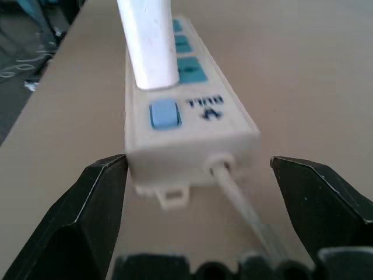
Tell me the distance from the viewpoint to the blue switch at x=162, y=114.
0.102 m.
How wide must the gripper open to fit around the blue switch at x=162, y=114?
0.014 m.
